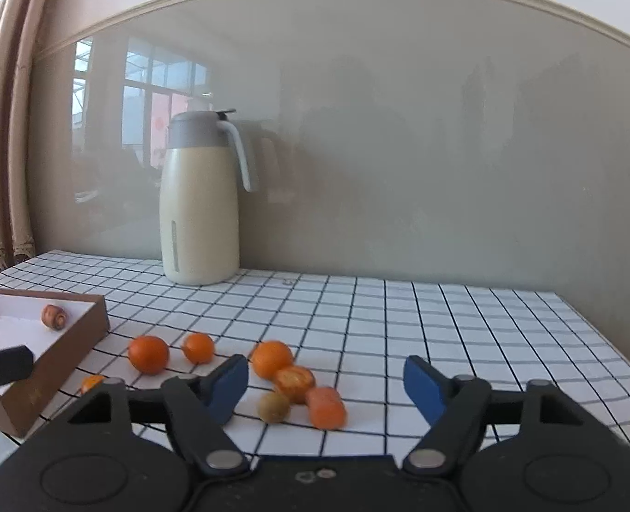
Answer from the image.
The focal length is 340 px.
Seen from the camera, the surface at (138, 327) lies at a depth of 0.391 m.
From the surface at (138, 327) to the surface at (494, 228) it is 0.574 m.
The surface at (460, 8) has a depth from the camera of 0.455 m.
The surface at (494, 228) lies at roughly 0.541 m from the camera.
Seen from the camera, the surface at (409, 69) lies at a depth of 0.504 m.
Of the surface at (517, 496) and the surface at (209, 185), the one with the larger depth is the surface at (209, 185).
